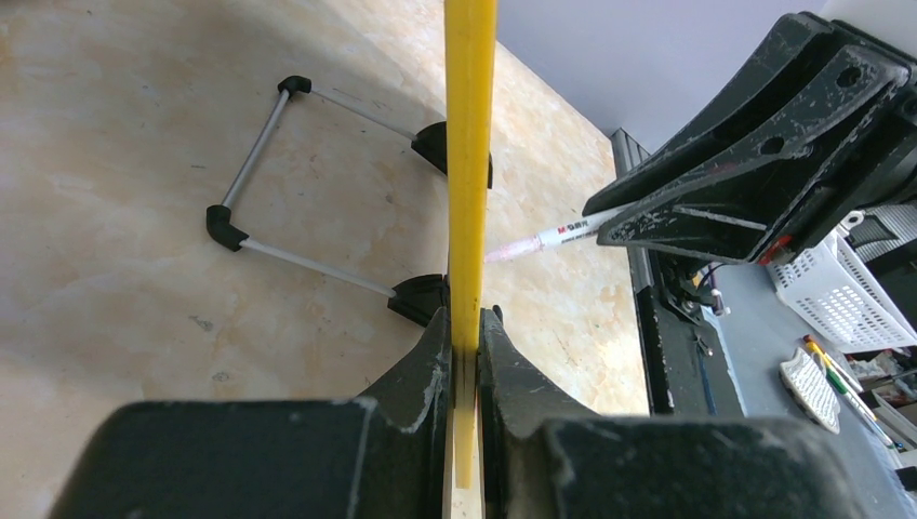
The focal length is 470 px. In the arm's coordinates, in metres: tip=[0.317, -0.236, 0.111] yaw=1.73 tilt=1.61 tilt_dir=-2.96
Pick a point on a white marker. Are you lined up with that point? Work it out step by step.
White marker: at (577, 229)
Spot straight below the gripper: (343, 431)
Error right in the image ≈ 0.062 m
Error up in the image ≈ 0.074 m
Image right, in the arm's axes = (cos(yaw), sin(yaw)) = (cos(1.73), sin(1.73)) = (-0.159, 0.987)
Image up, in the arm's axes = (-sin(yaw), cos(yaw)) = (-0.987, -0.159)
Move = error right · image right + error up · image up = 0.062 · (-0.159, 0.987) + 0.074 · (-0.987, -0.159) = (-0.083, 0.049) m
Goal = tip + move = (0.317, -0.236) + (-0.083, 0.049) = (0.234, -0.187) m
Length of the move = √((-0.083)² + 0.049²) = 0.096 m
Lined up (within 0.02 m)? 0.096 ≥ 0.02, so no
